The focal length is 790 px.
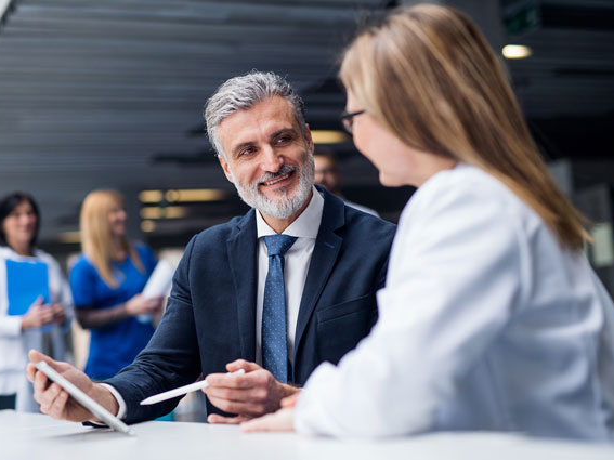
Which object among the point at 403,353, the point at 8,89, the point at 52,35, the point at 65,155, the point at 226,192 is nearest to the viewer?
the point at 403,353

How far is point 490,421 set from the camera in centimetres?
120

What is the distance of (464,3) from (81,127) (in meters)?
5.17

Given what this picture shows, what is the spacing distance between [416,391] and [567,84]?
8225mm

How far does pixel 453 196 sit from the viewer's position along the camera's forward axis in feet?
3.81

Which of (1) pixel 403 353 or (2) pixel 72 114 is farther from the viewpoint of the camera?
(2) pixel 72 114

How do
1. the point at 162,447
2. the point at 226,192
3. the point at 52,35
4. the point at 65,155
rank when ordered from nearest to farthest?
the point at 162,447 < the point at 52,35 < the point at 65,155 < the point at 226,192

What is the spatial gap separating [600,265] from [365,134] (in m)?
8.32

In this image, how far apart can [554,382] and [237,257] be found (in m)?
1.11

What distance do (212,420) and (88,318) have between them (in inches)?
102

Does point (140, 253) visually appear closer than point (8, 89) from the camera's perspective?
Yes

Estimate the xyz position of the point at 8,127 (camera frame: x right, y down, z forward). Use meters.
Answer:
(-3.16, -1.09, 8.29)

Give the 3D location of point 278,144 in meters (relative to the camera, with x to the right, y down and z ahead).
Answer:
(-0.08, -0.23, 2.14)

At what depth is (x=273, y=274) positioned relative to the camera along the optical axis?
2.07 metres

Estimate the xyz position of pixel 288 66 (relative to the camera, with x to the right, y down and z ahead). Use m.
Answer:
(-0.16, -1.45, 6.97)

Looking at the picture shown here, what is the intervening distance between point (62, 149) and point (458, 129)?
906 cm

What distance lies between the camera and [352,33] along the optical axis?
1.46 meters

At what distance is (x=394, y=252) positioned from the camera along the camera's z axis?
128 centimetres

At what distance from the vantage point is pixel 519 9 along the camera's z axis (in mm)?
5732

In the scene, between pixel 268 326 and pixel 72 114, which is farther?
pixel 72 114

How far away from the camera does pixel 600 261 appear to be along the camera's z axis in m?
8.98

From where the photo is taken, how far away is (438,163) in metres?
1.31

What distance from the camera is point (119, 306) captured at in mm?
4157
